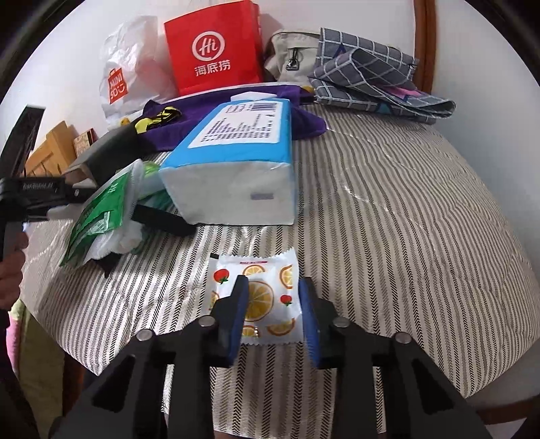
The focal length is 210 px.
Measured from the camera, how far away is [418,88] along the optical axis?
414 mm

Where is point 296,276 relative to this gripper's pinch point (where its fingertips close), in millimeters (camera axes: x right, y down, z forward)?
(13, -6, 2)

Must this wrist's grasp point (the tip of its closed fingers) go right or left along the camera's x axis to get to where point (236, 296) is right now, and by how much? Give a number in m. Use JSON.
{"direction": "left", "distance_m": 0.019}

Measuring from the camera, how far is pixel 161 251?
0.496 feet

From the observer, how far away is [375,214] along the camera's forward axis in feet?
0.53

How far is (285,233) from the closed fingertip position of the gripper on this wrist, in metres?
0.04

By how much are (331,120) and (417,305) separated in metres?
0.31

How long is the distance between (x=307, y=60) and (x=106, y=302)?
55.5 centimetres

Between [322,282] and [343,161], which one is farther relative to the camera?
[343,161]

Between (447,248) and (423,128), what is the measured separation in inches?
13.17

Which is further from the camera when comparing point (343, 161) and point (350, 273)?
point (343, 161)

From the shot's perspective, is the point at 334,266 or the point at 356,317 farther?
the point at 334,266

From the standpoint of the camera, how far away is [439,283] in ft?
0.38

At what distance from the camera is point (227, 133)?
0.14 meters

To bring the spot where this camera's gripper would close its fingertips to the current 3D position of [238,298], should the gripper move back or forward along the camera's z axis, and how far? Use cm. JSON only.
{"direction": "back", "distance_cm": 3.5}

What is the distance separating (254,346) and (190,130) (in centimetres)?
26.7

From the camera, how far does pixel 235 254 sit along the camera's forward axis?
147 millimetres

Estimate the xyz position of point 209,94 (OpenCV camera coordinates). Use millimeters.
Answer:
(-144, -300, 376)

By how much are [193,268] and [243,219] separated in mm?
51

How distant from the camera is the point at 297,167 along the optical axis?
21.1cm

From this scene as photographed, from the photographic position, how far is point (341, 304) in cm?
11.8

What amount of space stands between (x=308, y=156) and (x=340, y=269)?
0.14 metres

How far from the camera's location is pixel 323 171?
20.4 cm

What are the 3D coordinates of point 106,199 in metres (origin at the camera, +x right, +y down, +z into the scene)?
(-0.125, -0.023, 0.117)

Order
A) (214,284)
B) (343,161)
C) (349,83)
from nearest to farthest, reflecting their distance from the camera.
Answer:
(214,284) → (343,161) → (349,83)

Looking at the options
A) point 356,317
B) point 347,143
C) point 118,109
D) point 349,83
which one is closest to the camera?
point 356,317

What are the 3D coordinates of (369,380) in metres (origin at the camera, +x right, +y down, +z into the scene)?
(0.028, 0.045, 0.045)
